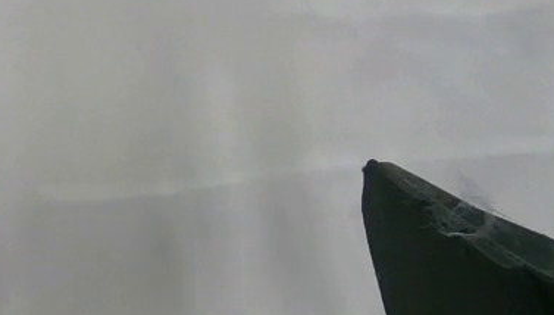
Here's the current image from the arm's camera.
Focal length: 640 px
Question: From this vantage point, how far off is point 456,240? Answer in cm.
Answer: 10

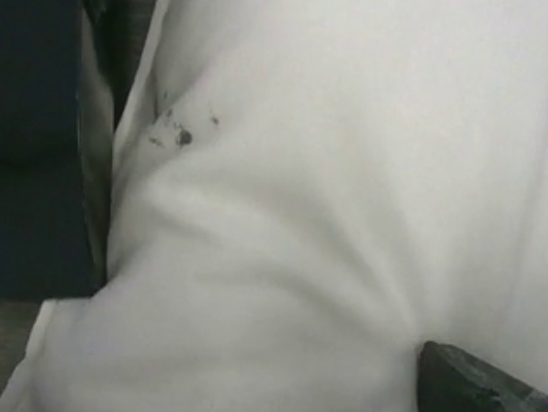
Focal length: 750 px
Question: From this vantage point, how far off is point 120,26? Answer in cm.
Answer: 20

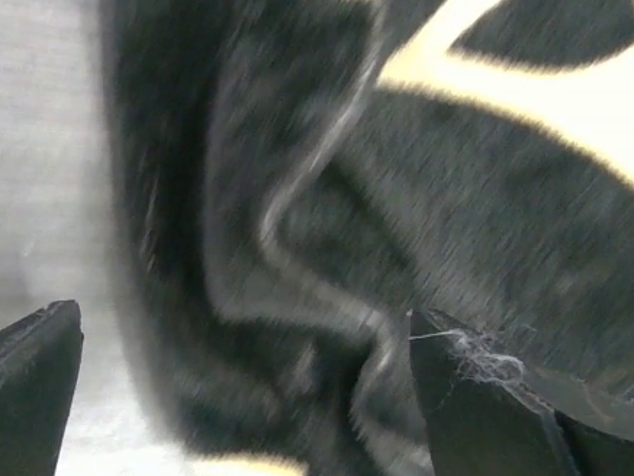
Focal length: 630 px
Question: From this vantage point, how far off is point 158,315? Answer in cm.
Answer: 20

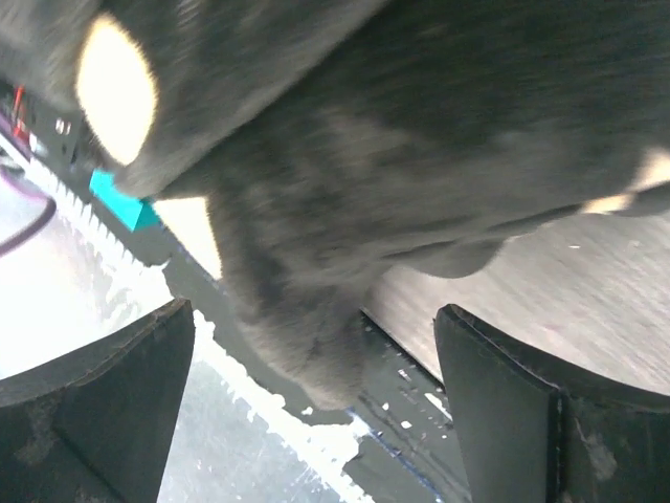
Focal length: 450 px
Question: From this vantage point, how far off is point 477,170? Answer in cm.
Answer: 12

